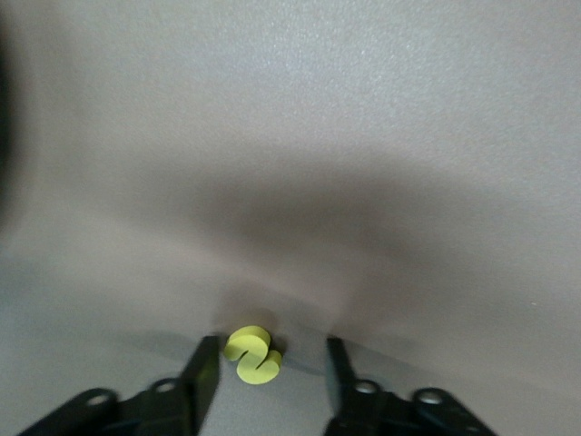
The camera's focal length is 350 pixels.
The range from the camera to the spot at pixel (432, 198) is 5 inches.
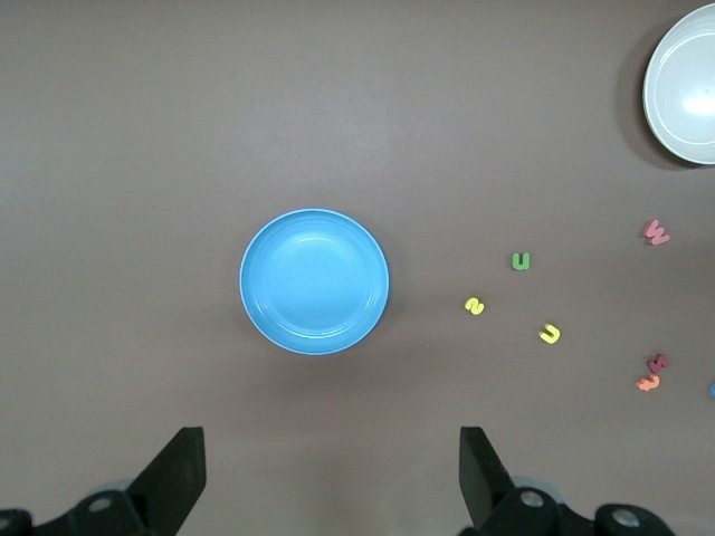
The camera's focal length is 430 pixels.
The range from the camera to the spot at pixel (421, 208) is 23 inches.
